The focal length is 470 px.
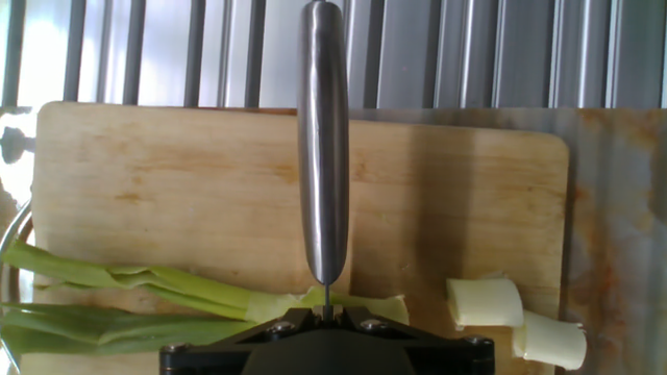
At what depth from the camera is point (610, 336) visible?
322 millimetres

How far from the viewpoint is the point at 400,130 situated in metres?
0.30

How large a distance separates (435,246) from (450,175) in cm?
4.6

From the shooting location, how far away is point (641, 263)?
1.057 feet

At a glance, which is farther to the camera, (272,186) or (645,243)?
(645,243)

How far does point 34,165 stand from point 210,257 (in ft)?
0.40

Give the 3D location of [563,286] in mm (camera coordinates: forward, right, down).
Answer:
(321, 154, 70)

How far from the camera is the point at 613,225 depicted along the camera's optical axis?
0.32 m

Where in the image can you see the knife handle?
[324,146]

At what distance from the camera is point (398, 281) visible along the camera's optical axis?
30.0 centimetres

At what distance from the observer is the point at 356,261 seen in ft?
0.98

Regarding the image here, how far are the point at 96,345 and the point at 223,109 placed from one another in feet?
0.54

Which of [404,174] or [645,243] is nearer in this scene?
[404,174]

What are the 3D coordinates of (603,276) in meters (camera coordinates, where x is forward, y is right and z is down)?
(0.322, 0.182, 0.064)

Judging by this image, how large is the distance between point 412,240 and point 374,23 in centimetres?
14.8

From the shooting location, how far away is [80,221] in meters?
0.29

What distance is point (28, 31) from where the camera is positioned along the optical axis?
1.034 ft
